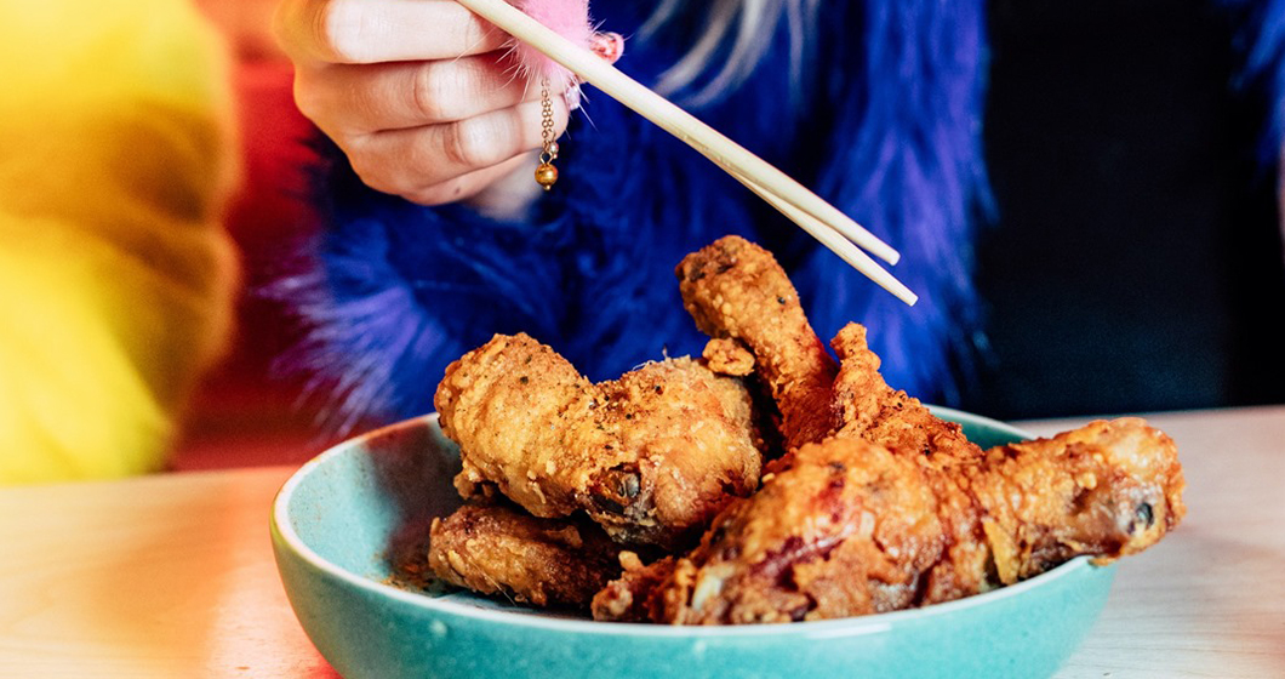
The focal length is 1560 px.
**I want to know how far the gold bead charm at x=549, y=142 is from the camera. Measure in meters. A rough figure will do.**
0.42

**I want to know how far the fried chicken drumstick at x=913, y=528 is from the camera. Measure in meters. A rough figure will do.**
0.32

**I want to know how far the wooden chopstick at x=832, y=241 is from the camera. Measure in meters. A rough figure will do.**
0.39

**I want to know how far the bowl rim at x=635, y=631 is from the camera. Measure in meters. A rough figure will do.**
0.30

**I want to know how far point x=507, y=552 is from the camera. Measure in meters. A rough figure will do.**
0.40

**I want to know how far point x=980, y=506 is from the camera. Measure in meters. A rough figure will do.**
0.33

